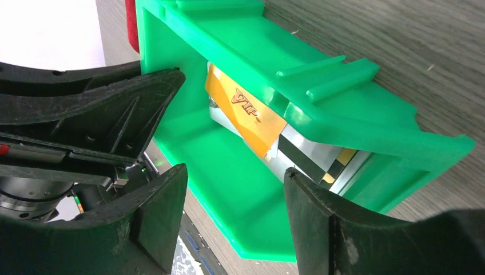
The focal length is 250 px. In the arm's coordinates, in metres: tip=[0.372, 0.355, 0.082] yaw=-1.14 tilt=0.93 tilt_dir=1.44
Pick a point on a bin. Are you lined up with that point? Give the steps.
Bin: pixel (318, 90)
Spot straight below the gripper: (279, 149)
Gap right in the image: about 0.047 m
Gap up in the image: about 0.057 m
Image right, in the arm's axes = (cos(yaw), sin(yaw)) = (cos(-1.14), sin(-1.14)) = (0.418, -0.909)
Image up, in the arm's axes = (-sin(yaw), cos(yaw)) = (0.909, 0.418)
Move = gap right * image right + gap up * image up = 0.047 * (0.418, -0.909) + 0.057 * (0.909, 0.418) = (0.071, -0.019) m
Target = tip + move = (0.372, 0.355) + (0.071, -0.019) = (0.443, 0.336) m
Length of the move = sqrt(0.071^2 + (-0.019)^2) = 0.073 m
Lined up (within 0.02 m)? 0.073 >= 0.02, so no
